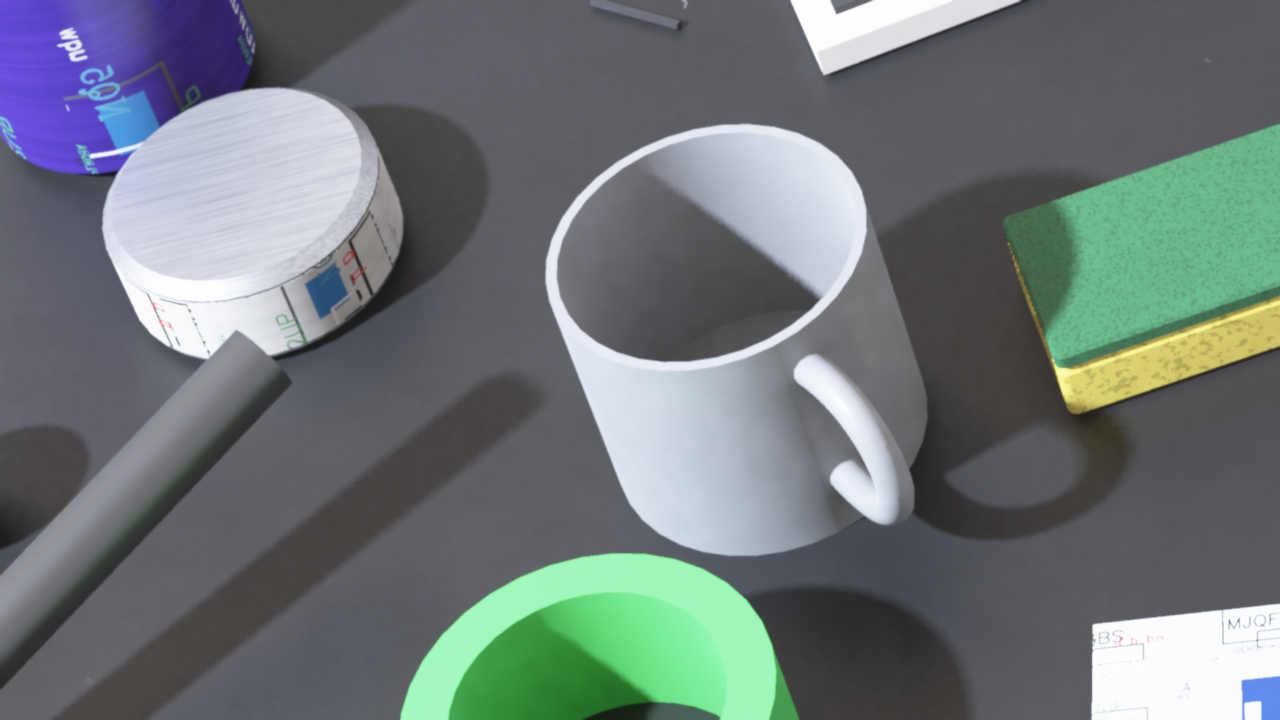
The camera sees the mug seen at [726, 284] at a depth of 1.64 metres.
The distance between the camera and the can seen at [253, 222] comes out to 1.68 metres.
Taking depth into account, the mug seen at [726, 284] and the can seen at [253, 222] are 0.15 metres apart.
